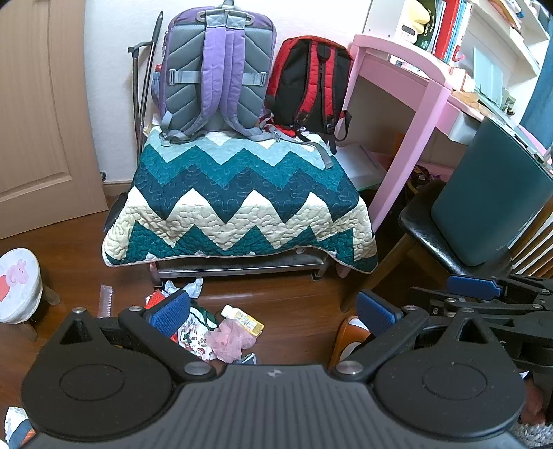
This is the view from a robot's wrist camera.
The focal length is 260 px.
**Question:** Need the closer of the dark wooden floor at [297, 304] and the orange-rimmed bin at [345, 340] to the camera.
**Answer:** orange-rimmed bin

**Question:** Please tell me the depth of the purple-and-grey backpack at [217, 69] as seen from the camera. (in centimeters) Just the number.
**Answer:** 56.0

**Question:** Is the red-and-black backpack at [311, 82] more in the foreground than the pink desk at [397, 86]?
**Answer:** No.

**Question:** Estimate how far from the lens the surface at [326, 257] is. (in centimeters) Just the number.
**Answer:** 84.1

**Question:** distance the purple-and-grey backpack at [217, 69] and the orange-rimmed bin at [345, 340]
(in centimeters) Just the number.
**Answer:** 84.7

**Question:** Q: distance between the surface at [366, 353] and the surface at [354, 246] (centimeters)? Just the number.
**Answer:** 70.6

